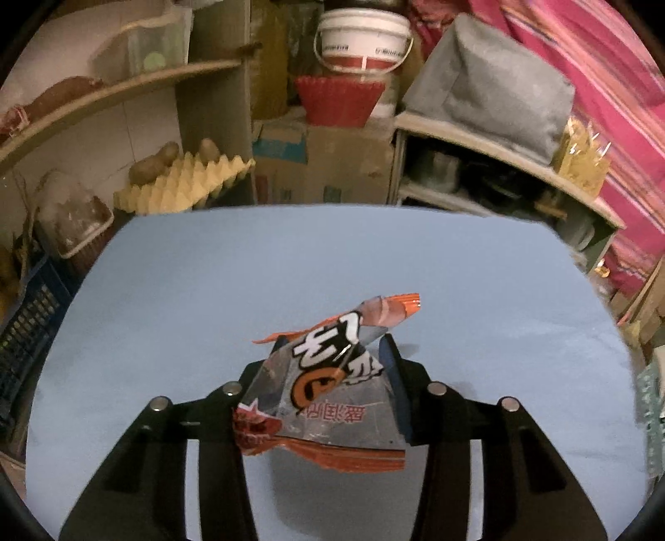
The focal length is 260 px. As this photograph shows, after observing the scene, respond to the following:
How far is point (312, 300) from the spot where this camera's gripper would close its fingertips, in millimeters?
84

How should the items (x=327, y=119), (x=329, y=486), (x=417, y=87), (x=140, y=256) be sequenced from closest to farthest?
1. (x=329, y=486)
2. (x=140, y=256)
3. (x=327, y=119)
4. (x=417, y=87)

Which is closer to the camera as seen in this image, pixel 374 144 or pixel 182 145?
pixel 374 144

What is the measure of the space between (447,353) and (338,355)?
0.426 feet

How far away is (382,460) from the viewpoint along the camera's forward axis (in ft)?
0.218

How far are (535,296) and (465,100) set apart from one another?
2.025ft

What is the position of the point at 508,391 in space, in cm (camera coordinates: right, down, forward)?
(14.0, 9.4, 15.2)

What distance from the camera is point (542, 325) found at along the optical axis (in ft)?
0.642

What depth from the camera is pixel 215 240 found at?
0.263 meters

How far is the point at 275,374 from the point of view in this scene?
0.277 feet

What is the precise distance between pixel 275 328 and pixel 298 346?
104 mm

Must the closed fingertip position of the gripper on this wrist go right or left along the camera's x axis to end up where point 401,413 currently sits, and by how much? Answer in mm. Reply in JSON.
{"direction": "right", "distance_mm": 22}

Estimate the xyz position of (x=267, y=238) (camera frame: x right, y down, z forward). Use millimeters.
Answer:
(-70, -37, 263)

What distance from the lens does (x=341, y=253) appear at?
9.91 inches

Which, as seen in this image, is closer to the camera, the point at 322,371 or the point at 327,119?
the point at 322,371

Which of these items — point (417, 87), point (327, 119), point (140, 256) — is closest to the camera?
point (140, 256)

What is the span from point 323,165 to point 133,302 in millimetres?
480

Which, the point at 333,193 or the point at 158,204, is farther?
the point at 333,193

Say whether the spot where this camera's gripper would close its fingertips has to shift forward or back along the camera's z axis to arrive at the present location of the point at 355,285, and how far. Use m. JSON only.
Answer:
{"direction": "forward", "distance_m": 0.095}

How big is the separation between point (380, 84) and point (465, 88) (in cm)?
26.1

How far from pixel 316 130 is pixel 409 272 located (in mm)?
430

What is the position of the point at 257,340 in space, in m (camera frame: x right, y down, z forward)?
(-0.056, 0.050, 0.183)

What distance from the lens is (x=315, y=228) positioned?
0.277 m

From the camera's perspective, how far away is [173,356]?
166 millimetres

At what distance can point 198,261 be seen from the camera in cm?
23.9

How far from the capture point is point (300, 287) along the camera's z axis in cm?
22.1

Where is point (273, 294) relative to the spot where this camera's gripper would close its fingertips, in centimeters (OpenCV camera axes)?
(-5.0, -1.7, 8.3)
